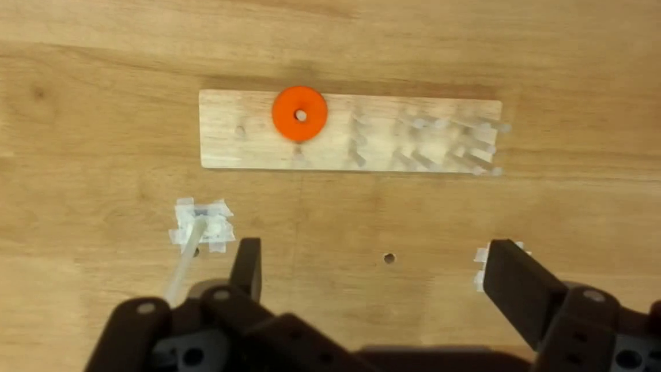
Which side of the image should the board at <219, 148> move toward to become horizontally centred?
right
Is the board at <219, 148> less than 10 cm wide from edge to edge?
yes
